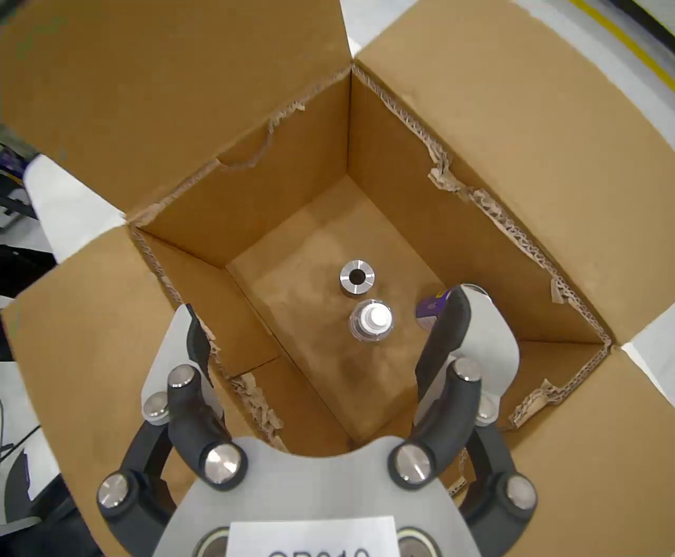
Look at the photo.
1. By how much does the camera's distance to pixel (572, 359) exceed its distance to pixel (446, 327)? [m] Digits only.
0.083
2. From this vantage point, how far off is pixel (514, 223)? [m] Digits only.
0.184
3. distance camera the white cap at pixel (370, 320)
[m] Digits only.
0.212
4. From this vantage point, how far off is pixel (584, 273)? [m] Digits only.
0.171
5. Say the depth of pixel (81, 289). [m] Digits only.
0.186
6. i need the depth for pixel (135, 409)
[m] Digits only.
0.165
